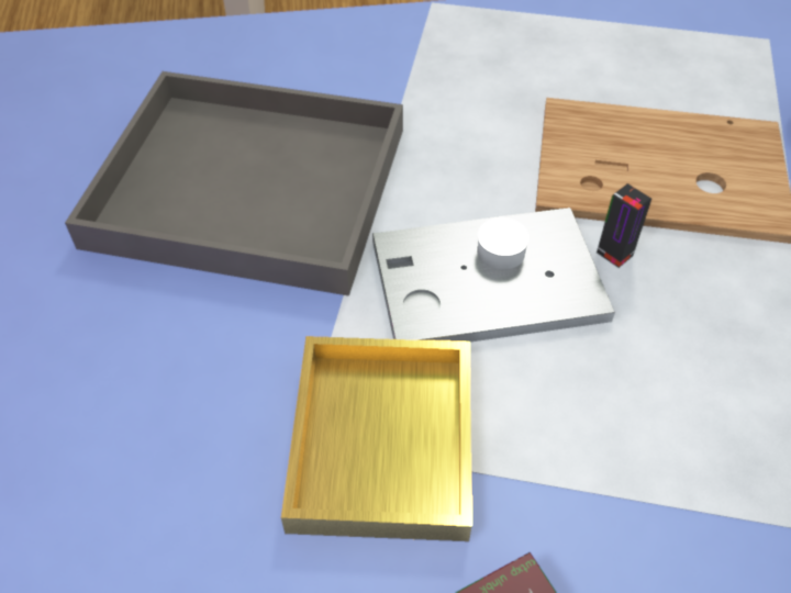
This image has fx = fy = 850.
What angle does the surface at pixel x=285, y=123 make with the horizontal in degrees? 0°
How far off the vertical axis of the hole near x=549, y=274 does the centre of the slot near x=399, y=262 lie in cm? 10.5 cm
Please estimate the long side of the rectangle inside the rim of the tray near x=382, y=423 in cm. 11.2 cm
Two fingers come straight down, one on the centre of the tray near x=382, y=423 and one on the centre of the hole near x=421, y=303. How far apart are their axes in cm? 10.2 cm
